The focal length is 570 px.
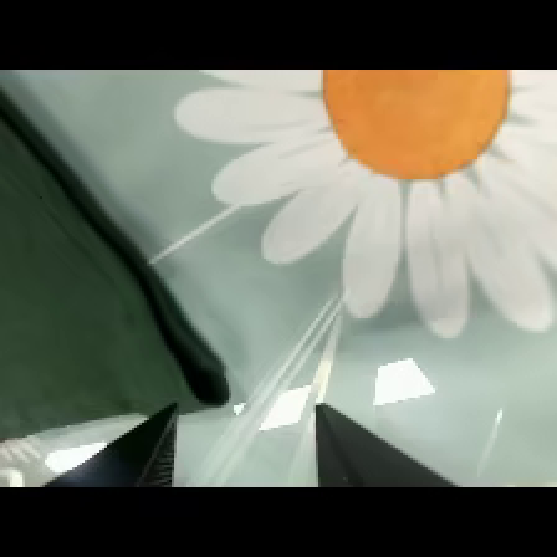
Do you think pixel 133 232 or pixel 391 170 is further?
pixel 133 232

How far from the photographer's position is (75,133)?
0.599ft

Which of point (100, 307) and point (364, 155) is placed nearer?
point (364, 155)

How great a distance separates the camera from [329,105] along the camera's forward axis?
138 millimetres

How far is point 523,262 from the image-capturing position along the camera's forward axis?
0.139 meters

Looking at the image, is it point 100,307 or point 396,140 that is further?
point 100,307

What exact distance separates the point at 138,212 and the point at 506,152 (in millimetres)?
112

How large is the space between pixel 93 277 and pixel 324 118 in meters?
0.104

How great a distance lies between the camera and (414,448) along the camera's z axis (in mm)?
197

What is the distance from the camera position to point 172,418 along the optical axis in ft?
0.587

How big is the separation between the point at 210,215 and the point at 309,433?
0.096m

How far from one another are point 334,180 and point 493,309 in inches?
2.13

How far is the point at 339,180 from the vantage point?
15.0 cm

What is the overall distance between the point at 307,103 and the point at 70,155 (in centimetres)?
8.9

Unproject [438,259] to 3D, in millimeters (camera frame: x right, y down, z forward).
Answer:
(52, -13, 149)

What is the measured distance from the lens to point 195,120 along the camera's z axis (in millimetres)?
160

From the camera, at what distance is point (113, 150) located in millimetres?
181

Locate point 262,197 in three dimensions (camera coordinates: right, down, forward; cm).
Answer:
(0.6, -3.2, 16.4)

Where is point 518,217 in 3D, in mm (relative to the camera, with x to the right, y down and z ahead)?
(64, -21, 133)

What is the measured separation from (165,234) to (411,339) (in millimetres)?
86

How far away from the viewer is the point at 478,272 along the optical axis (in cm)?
14.6
